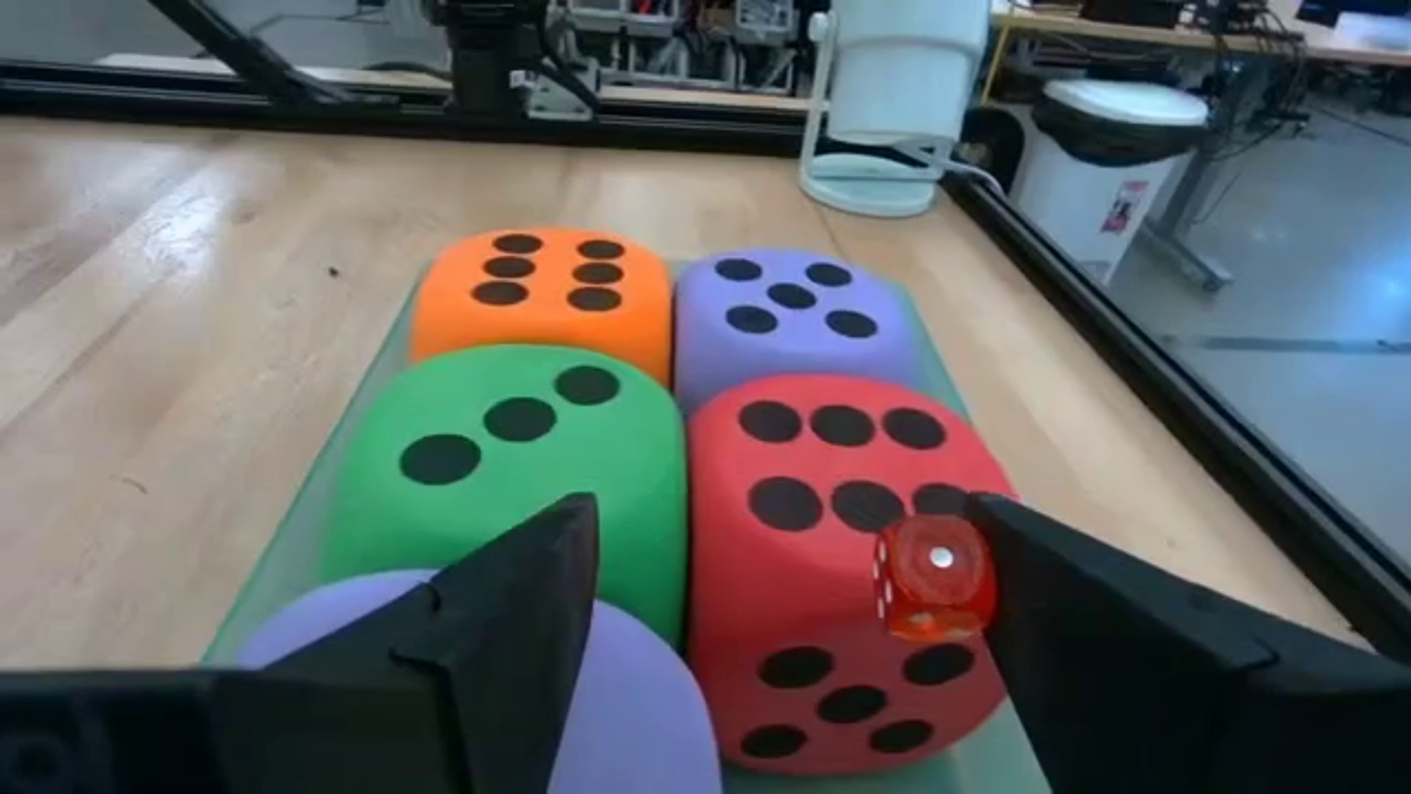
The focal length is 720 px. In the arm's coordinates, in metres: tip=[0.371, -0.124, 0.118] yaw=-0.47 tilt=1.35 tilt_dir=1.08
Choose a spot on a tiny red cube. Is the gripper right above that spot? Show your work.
Tiny red cube: pixel (935, 578)
Where the gripper would land: below the image
Offset right in the image ≈ 0.018 m
Offset up in the image ≈ -0.014 m (measured in the arm's xy plane; from this camera angle, the point appears above the landing spot)
Image right, in the arm's axes = (cos(yaw), sin(yaw)) = (cos(-0.47), sin(-0.47)) = (0.892, -0.453)
Image up, in the arm's axes = (-sin(yaw), cos(yaw)) = (0.453, 0.892)
Move = offset right × image right + offset up × image up = 0.018 × (0.892, -0.453) + (-0.014) × (0.453, 0.892) = (0.010, -0.021) m
New position = tip + move = (0.371, -0.124) + (0.010, -0.021) = (0.381, -0.145) m
Length of the move = √(0.010² + (-0.021)²) = 0.023 m
Lined up (within 0.02 m)? 0.023 ≥ 0.02, so no
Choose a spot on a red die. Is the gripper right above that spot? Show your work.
Red die: pixel (849, 563)
Where the gripper would land: below the image
Offset right in the image ≈ 0.021 m
Offset up in the image ≈ 0.023 m
Image right, in the arm's axes = (cos(yaw), sin(yaw)) = (cos(-0.47), sin(-0.47)) = (0.892, -0.453)
Image up, in the arm's axes = (-sin(yaw), cos(yaw)) = (0.453, 0.892)
Move = offset right × image right + offset up × image up = 0.021 × (0.892, -0.453) + 0.023 × (0.453, 0.892) = (0.029, 0.011) m
New position = tip + move = (0.371, -0.124) + (0.029, 0.011) = (0.400, -0.113) m
Length of the move = √(0.029² + 0.011²) = 0.031 m
Lined up (within 0.02 m)? 0.031 ≥ 0.02, so no
